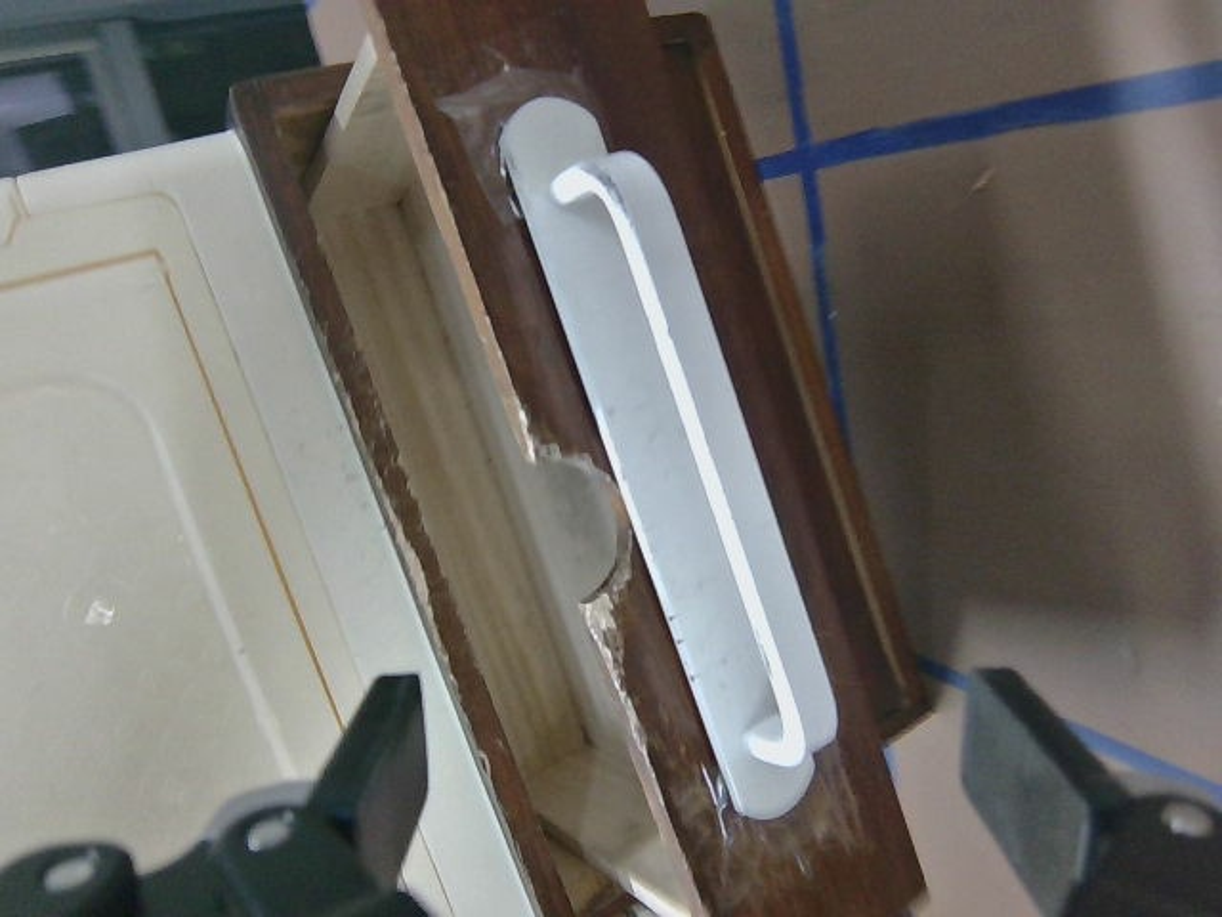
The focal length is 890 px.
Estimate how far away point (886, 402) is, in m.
0.395
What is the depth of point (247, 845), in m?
0.095
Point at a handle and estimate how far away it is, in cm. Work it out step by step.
Location: (596, 205)
Edge pixels: (559, 99), (803, 793)
Apparent size = √((803 - 559)² + (793 - 99)²) = 736 px
True size ≈ 18.9 cm
Distance = focal length · true size / apparent size = 890 · 18.9 / 736 = 22.9 cm
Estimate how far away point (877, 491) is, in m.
0.412
